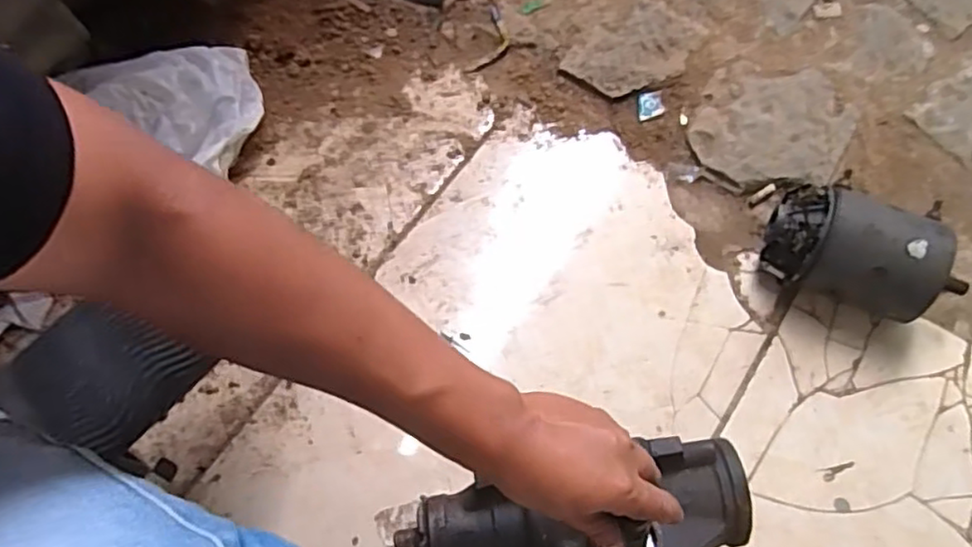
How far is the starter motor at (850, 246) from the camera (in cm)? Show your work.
Edge pixels: (769, 218), (966, 292)
Physical size ≈ 23.1 cm
Apparent size = sqrt((966 - 769)^2 + (292 - 218)^2) = 210 px
Focal length ≈ 660 px
Distance from the camera = focal length * physical size / apparent size = 660 * 23.1 / 210 = 72.6 cm
